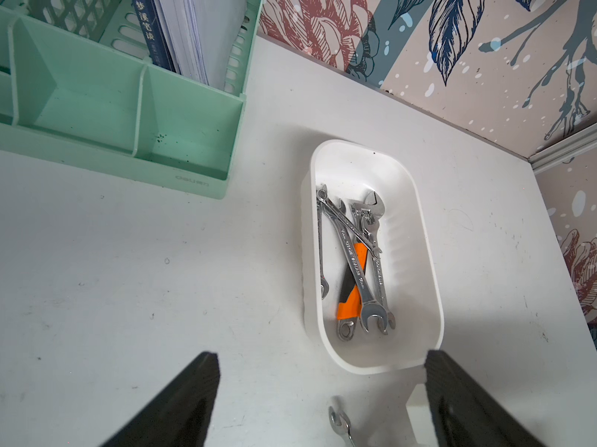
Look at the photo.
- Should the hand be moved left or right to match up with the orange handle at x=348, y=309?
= right
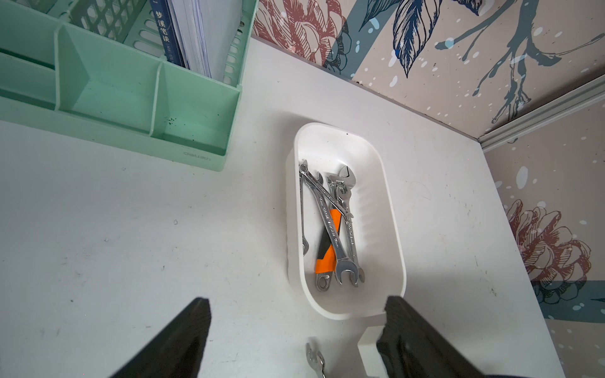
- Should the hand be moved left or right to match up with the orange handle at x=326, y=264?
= right
